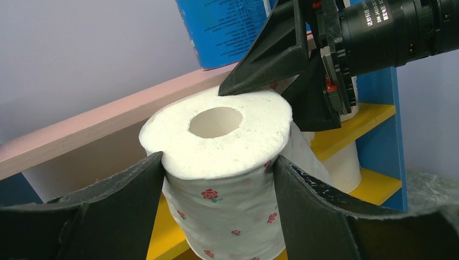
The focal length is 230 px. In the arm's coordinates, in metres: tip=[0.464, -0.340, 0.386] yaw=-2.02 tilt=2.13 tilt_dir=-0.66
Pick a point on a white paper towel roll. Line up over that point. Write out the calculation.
White paper towel roll: at (222, 201)
Where the gripper would land: (219, 158)
Offset right in the image ≈ -0.003 m
Offset up in the image ≈ -0.025 m
Image right, in the arm's axes = (cos(yaw), sin(yaw)) = (cos(-2.02), sin(-2.02)) = (-0.434, -0.901)
Image up, in the arm's axes = (-sin(yaw), cos(yaw)) = (0.901, -0.434)
Move = offset right × image right + offset up × image up = -0.003 × (-0.434, -0.901) + (-0.025) × (0.901, -0.434) = (-0.021, 0.014) m
New position = tip + move = (0.464, -0.340) + (-0.021, 0.014) = (0.443, -0.326) m
Distance to move = √((-0.021)² + 0.014²) = 0.025 m
Lined up already (within 0.02 m)? 0.025 ≥ 0.02, so no
